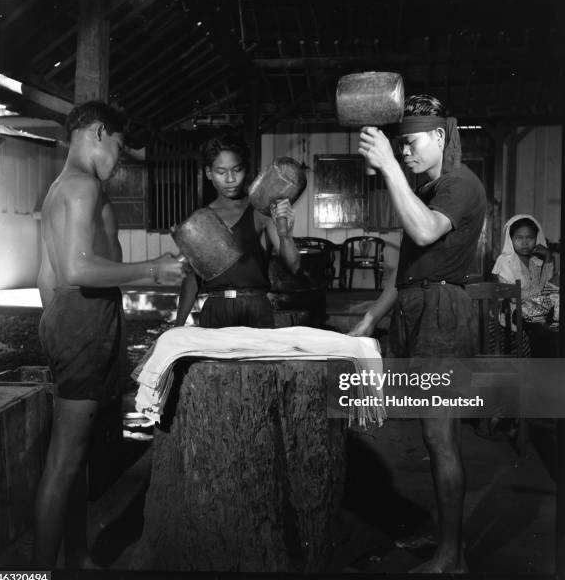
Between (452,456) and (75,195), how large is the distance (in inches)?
81.6

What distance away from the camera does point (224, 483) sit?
2880 millimetres

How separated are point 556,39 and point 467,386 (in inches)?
64.0

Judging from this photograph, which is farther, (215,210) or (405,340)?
(215,210)

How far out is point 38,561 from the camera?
9.29 ft

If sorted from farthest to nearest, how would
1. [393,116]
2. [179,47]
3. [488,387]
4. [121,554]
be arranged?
[179,47], [488,387], [121,554], [393,116]

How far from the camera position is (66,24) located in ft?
18.9

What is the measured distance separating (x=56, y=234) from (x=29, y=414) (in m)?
1.26

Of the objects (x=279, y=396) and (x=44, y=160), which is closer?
(x=279, y=396)

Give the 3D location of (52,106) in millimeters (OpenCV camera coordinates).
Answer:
(-2187, -1744, 6035)

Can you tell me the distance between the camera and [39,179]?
4.33m

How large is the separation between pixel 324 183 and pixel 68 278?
849cm

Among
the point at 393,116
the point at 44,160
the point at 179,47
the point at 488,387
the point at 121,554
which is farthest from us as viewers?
the point at 179,47

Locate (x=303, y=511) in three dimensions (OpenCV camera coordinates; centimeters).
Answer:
(10, 104, 300)

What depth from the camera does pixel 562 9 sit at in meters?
2.80

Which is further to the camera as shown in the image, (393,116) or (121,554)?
(121,554)

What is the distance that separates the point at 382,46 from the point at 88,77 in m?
5.04

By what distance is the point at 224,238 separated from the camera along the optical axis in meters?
3.32

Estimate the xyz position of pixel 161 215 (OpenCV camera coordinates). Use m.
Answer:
(-2.14, -1.32, 11.27)

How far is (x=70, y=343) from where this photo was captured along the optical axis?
9.69 feet

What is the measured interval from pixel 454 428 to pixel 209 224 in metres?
1.56

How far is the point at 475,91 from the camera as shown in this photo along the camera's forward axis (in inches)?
377

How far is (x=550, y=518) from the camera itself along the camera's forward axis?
3.75 metres
